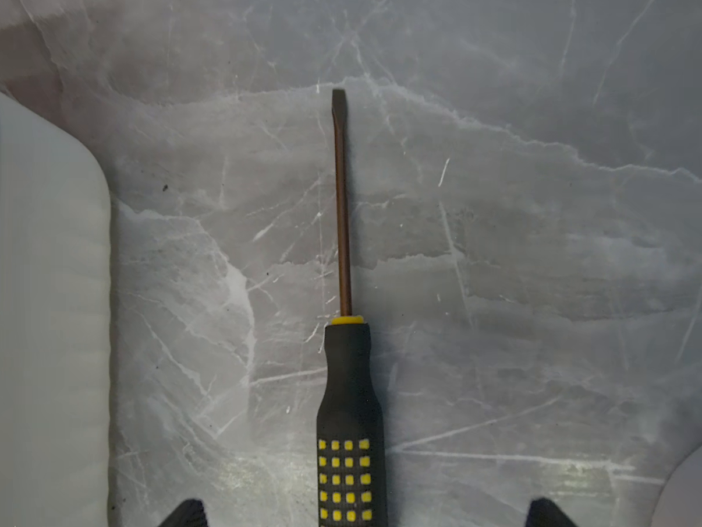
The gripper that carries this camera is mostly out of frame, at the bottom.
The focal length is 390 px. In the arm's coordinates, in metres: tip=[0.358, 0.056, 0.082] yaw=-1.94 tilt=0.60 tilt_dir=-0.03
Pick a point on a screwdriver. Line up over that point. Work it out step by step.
Screwdriver: pixel (348, 419)
Where the gripper would land: (408, 443)
Gap right in the picture ≈ -0.020 m
Gap up in the picture ≈ 0.013 m
Picture right, in the arm's axes = (cos(yaw), sin(yaw)) = (cos(-1.94), sin(-1.94)) = (-0.361, -0.933)
Picture up, in the arm's axes = (-sin(yaw), cos(yaw)) = (0.933, -0.361)
Move = gap right × picture right + gap up × picture up = -0.020 × (-0.361, -0.933) + 0.013 × (0.933, -0.361) = (0.019, 0.014) m
Target = tip + move = (0.358, 0.056) + (0.019, 0.014) = (0.377, 0.070) m
Distance to move = √(0.019² + 0.014²) = 0.024 m
Lined up before the move (within 0.02 m)? 0.024 ≥ 0.02, so no
